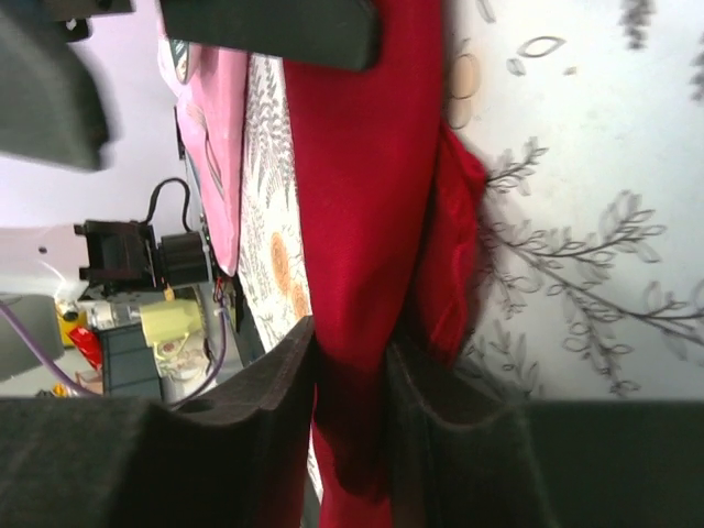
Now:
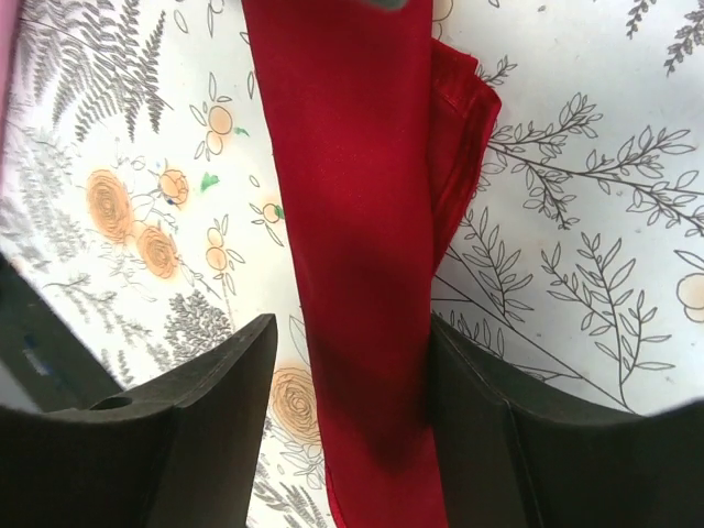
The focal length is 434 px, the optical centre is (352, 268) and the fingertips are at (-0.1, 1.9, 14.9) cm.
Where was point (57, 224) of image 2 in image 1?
[260, 271]
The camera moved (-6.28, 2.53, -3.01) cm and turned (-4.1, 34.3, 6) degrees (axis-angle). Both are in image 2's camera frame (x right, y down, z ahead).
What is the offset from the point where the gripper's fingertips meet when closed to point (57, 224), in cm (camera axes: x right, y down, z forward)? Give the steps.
In image 1: (260, 271)
Lens distortion: small
With the camera's turn undone = (260, 271) rotated by (4.1, -34.3, -6) degrees = (-102, 265)
Parallax in x = -102 - 57 = -159 px
Pixels from centre = -102 - 352 = -454 px
Depth = (focal length × move right - pixels from centre × move ahead) / parallax = (434 × (-6.28) - (-454) × (-3.01)) / (-159) = (-2725.52 - 1366.54) / (-159) = -4092.06 / (-159) = 25.7 cm
Right of the camera ≈ -17.7 cm
Down from the camera ≈ -2.7 cm
Offset = (right, down, depth) - fingertips = (-17.7, -2.7, 25.7) - (-0.1, 1.9, 14.9) = (-17.6, -4.6, 10.8) cm
Would the fingertips close on that exact spot? no
